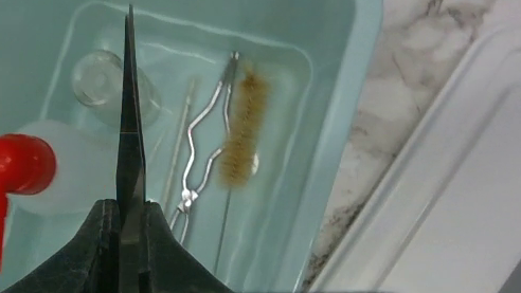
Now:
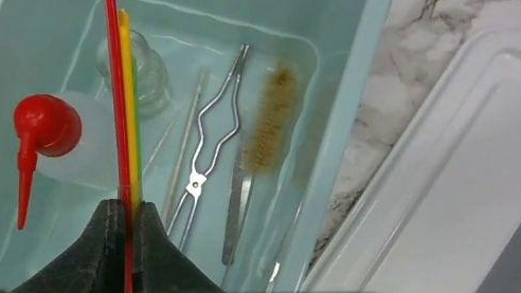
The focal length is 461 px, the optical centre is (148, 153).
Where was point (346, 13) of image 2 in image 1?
[336, 30]
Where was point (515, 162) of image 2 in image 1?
out of view
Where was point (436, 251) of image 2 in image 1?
[441, 270]
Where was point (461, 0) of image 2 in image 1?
out of view
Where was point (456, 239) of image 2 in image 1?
[463, 257]
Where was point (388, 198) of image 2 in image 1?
[389, 214]
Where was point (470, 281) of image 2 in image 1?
out of view
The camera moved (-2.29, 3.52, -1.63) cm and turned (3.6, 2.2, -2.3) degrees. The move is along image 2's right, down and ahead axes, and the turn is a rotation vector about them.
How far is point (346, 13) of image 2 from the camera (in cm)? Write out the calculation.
Match in image 1: (336, 30)
Lens distortion: small
Without the rotation = (336, 30) rotated by (-3.6, -2.2, 2.3) degrees = (317, 69)
Disparity in y = 69 - 13 = 56 px
Pixels from centre = 69 - 153 = -84 px
Depth = (focal length * move down - pixels from centre * move ahead) / disparity = (461 * 3.52 - (-84) * (-1.63)) / 56 = (1622.72 - 136.92) / 56 = 1485.8 / 56 = 26.5 cm
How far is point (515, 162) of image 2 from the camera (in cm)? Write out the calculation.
Match in image 1: out of view, so can't triangulate
Depth by eye ≈ 31.8 cm
